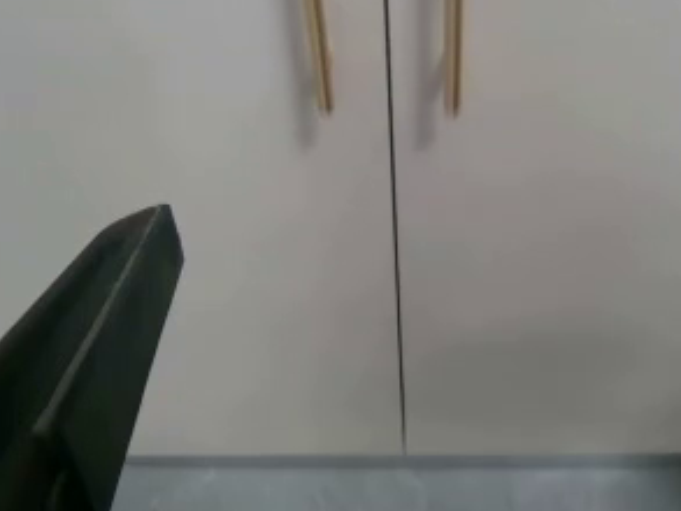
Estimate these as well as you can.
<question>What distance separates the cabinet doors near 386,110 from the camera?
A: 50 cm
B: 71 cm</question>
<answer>A</answer>
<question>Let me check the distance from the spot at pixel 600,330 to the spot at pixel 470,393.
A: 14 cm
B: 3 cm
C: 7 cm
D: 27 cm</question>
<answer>A</answer>
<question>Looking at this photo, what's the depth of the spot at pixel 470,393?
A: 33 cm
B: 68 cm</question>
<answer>B</answer>
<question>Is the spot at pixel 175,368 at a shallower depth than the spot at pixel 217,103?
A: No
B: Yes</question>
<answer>A</answer>
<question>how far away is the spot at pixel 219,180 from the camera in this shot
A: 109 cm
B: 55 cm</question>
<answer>B</answer>
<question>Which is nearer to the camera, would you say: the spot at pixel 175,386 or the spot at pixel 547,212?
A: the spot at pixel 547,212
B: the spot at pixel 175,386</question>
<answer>A</answer>
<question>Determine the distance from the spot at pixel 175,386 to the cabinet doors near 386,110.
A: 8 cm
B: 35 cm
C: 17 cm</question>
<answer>B</answer>
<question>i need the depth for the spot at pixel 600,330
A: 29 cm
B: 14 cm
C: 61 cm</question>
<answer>C</answer>
